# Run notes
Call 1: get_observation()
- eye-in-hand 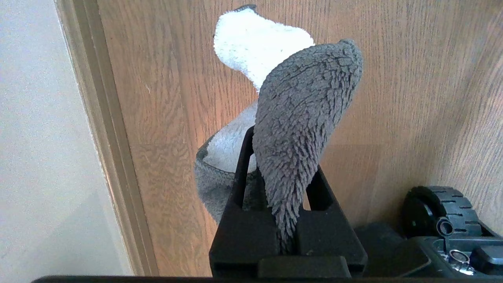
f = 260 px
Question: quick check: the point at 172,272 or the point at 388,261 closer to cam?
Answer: the point at 388,261

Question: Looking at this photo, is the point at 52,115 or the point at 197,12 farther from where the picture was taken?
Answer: the point at 197,12

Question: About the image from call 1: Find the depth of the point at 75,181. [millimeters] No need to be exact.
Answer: approx. 377 mm

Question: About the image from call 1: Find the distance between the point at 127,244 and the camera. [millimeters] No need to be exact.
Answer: approx. 513 mm

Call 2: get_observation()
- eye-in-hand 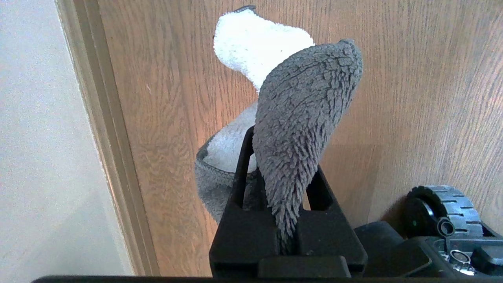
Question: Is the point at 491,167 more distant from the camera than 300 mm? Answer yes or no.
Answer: yes

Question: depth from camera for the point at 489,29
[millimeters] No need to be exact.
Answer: approx. 403 mm

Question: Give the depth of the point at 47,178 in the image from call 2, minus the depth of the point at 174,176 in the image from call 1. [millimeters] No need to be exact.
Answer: -198 mm

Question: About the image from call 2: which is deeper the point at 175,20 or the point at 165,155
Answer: the point at 165,155

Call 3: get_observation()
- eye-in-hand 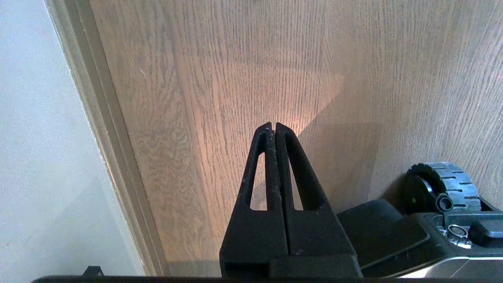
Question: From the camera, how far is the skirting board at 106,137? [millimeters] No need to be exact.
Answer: approx. 435 mm

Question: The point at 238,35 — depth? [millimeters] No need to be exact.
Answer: approx. 414 mm

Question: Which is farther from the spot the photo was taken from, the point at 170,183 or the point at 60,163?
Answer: the point at 170,183

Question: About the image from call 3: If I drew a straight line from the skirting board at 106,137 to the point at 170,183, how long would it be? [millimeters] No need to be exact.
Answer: approx. 166 mm

